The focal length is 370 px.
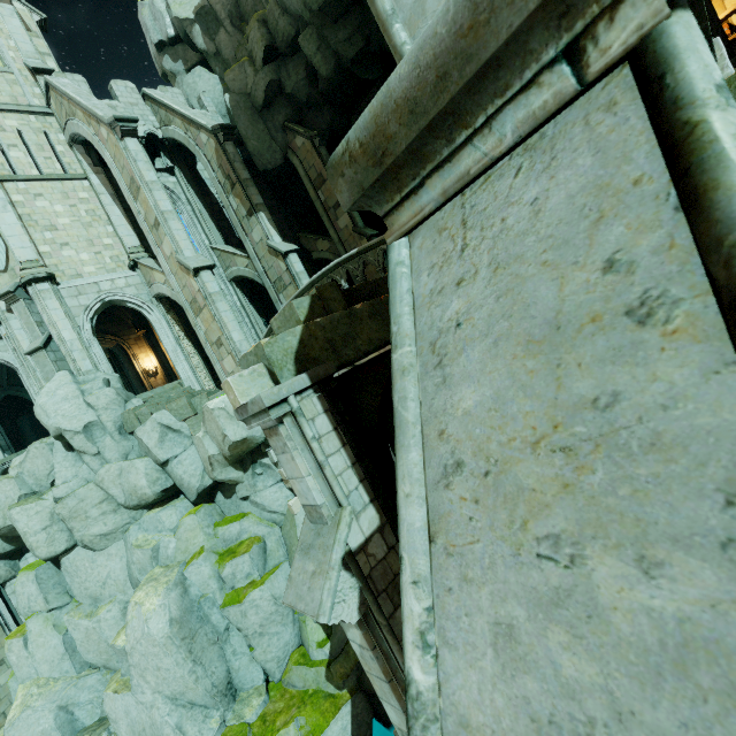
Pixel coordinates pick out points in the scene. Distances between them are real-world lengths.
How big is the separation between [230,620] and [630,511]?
53.4ft

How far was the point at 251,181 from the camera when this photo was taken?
17266 millimetres

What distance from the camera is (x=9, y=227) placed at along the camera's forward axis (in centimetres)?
1555

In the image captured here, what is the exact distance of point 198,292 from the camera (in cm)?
1452

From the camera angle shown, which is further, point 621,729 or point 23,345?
point 23,345

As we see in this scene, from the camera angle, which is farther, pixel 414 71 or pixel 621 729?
pixel 414 71

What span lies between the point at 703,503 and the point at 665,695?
27 centimetres

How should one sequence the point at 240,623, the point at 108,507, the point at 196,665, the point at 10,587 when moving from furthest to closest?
the point at 10,587 → the point at 108,507 → the point at 240,623 → the point at 196,665

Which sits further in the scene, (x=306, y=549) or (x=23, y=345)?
(x=23, y=345)

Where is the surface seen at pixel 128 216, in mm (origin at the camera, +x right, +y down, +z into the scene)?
(-12308, -7763, 18891)

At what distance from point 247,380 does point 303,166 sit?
70.4ft

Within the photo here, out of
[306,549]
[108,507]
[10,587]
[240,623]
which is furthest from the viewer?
[10,587]

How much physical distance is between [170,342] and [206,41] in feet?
62.3

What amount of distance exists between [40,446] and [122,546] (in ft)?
17.5

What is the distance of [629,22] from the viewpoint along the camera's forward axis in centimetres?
67

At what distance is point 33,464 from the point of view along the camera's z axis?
15.1m

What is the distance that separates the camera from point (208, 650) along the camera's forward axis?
12688 mm

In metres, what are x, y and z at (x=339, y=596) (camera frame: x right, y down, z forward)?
(-0.31, 2.49, 4.02)

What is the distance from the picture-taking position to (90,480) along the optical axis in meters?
14.8

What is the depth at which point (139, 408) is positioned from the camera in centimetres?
1527

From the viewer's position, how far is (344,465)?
14.8 ft

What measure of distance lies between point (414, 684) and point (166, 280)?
18604mm

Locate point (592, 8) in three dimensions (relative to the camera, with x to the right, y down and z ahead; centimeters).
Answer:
(43, -68, 70)
